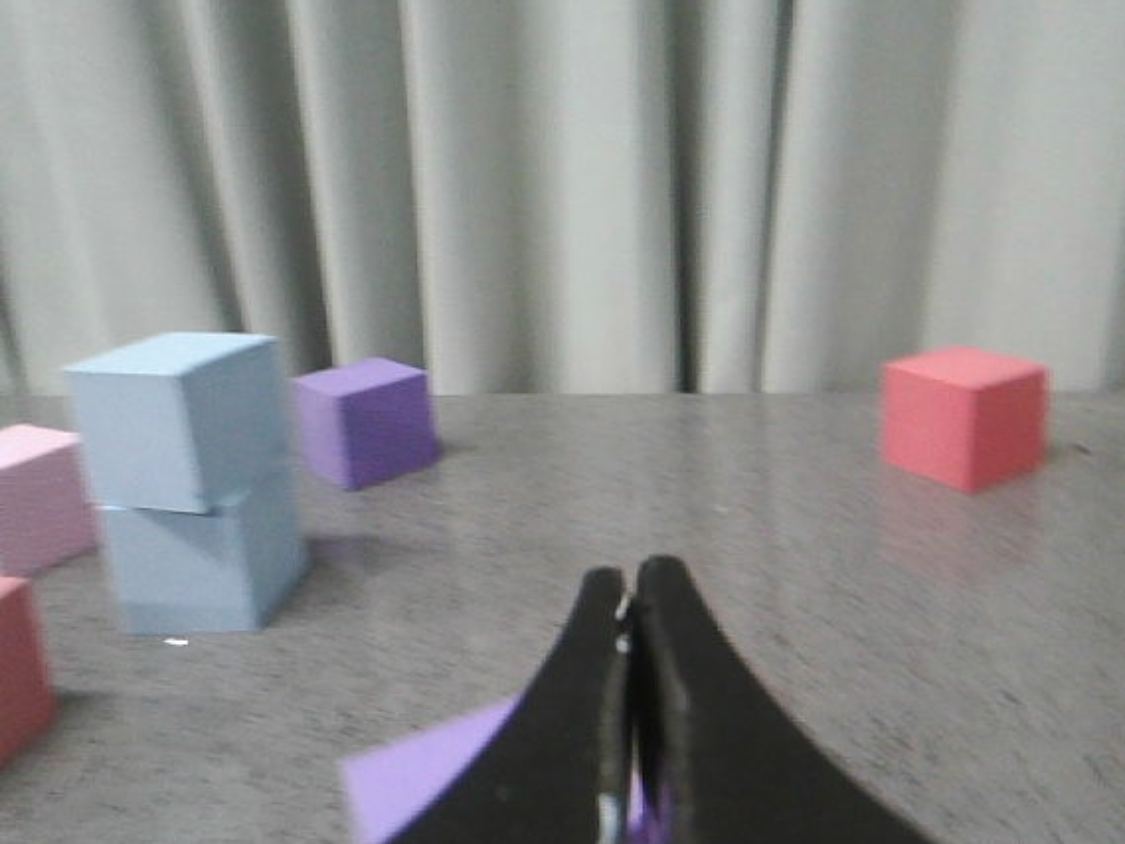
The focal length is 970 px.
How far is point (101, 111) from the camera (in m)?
0.74
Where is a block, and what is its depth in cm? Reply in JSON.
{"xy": [963, 408], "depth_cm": 50.9}
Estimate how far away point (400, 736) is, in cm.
35.2
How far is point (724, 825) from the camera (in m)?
0.07
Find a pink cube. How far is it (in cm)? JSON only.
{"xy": [46, 516], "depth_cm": 49.9}
